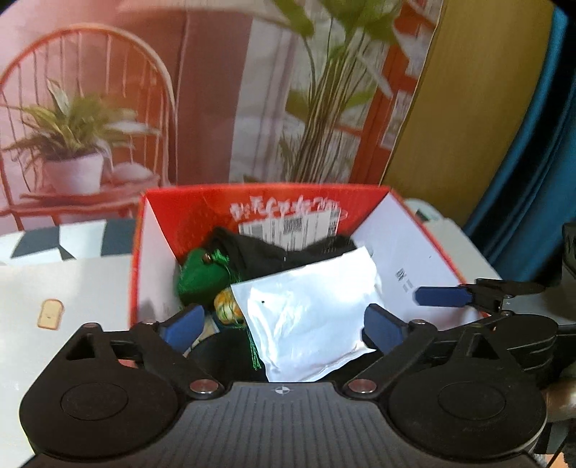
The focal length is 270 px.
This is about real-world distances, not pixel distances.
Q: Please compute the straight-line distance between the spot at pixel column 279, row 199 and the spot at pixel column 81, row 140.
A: 0.378 m
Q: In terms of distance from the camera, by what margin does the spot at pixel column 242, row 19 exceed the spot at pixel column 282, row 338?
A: 0.097 m
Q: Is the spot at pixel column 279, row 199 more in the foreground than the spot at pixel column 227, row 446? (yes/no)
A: No
